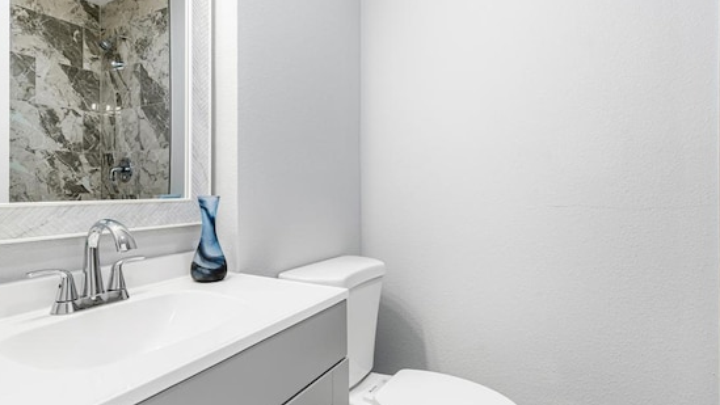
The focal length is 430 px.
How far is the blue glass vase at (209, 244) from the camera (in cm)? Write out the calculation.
Edges: (209, 195), (209, 282)
True size ≈ 22.0 cm
Size in the image = 282 - 195 = 87 px
Depth = focal length × true size / size in the image = 430 × 22.0 / 87 = 108.7 cm
